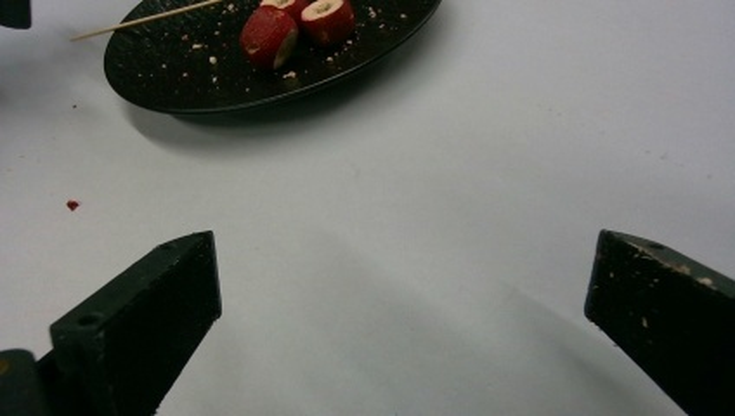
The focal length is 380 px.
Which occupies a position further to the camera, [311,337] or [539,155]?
[539,155]

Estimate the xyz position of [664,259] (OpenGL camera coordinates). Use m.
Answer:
(0.053, -0.009, -0.067)

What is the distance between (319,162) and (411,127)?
0.04m

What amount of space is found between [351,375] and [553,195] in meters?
0.10

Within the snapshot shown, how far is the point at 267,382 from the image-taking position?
118 mm

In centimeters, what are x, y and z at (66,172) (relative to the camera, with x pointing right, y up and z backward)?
(-16.0, 1.9, -19.9)

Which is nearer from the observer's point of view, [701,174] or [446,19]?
[701,174]

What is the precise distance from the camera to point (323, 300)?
0.429 ft

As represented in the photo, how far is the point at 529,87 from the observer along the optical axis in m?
0.18

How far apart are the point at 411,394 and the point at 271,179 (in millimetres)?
107

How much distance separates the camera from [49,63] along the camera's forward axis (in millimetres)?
283

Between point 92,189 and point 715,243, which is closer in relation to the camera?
point 715,243

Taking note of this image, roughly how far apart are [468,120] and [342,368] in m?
0.12

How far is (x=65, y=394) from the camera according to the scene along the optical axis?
2.10 inches

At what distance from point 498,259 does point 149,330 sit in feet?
0.34

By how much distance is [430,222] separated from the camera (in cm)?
14.2

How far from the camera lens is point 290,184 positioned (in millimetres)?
166

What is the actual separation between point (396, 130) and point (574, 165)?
2.98 inches

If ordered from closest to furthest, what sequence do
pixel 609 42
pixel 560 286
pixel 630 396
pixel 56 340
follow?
pixel 56 340 → pixel 630 396 → pixel 560 286 → pixel 609 42

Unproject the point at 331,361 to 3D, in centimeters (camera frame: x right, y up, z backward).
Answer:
(-1.1, -4.8, -11.8)

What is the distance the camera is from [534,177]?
0.477ft

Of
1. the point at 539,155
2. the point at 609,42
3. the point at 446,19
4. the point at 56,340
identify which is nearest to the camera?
the point at 56,340

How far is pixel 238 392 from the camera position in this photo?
11.7 centimetres
